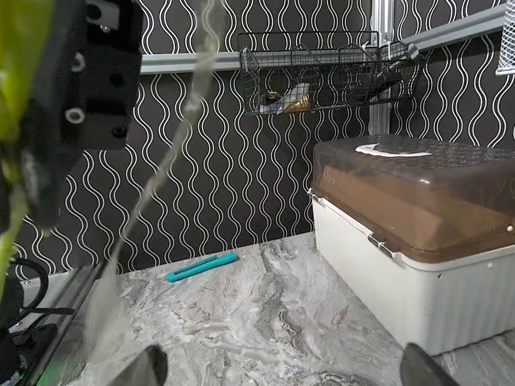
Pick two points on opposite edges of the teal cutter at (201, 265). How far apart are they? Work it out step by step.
Real size: about 14.6 cm
Edges: (166, 278), (236, 254)
Size in pixels = sqrt((236 - 166)^2 + (278 - 254)^2) = 74 px
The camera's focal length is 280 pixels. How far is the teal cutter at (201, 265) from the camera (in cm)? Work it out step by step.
Depth = focal length * real size / size in pixels = 280 * 14.6 / 74 = 55.2 cm
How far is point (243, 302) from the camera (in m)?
0.48
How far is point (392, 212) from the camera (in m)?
0.33
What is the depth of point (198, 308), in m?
0.47
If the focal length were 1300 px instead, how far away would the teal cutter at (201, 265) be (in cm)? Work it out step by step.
Depth = focal length * real size / size in pixels = 1300 * 14.6 / 74 = 256.5 cm
